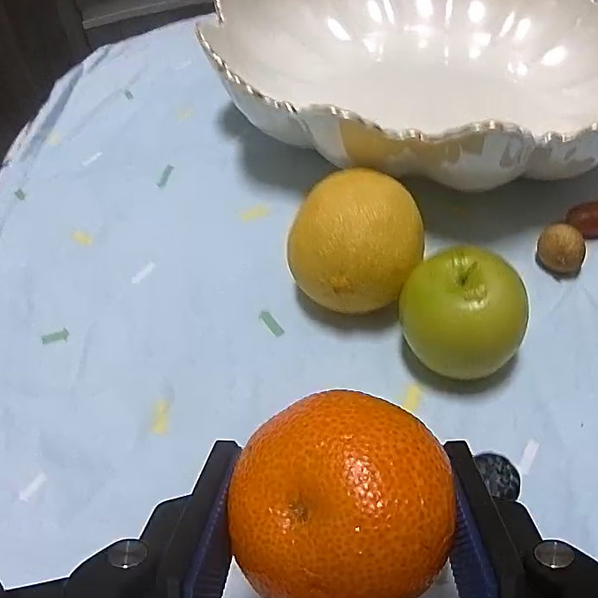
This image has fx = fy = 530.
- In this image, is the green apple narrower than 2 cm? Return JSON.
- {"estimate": false}
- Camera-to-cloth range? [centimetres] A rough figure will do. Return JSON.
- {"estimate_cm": 22}
